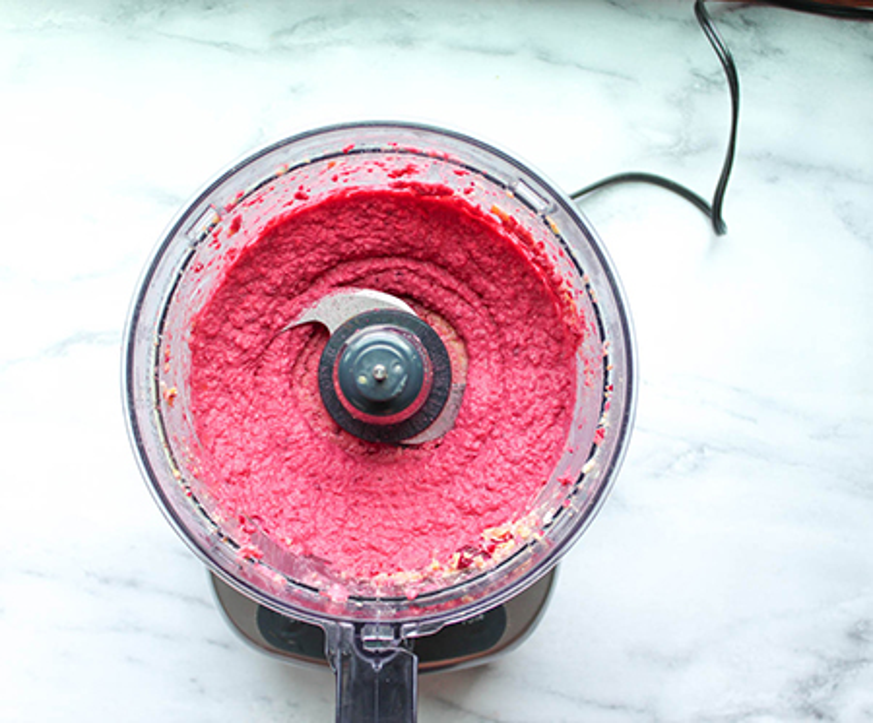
Query: Is the breadth of the food processor bowl near (183, 460) smaller than 7 inches?
Result: no
Query: How wide is the blade center cap, so I know how far to open the claw? Use inches.
Result: about 1.6 inches
Query: How wide should I open the fingers to get around the beet hummus near (338, 466)? Use inches.
Result: about 7.0 inches
Query: What's the camera depth reading for the beet hummus near (338, 466)? Use inches.
Result: about 22.7 inches
